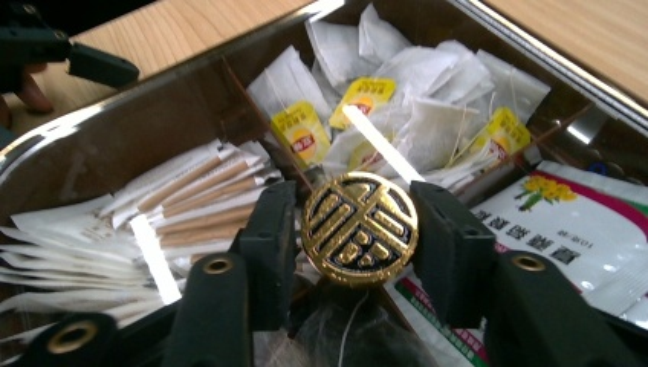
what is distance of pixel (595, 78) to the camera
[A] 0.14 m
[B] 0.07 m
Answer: A
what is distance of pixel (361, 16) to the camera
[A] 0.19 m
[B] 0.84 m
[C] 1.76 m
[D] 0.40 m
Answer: A
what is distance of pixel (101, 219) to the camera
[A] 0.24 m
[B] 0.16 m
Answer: B
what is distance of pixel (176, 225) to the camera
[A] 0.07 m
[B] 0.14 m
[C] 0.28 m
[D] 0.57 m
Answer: B
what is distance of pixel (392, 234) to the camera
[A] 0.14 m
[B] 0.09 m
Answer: B
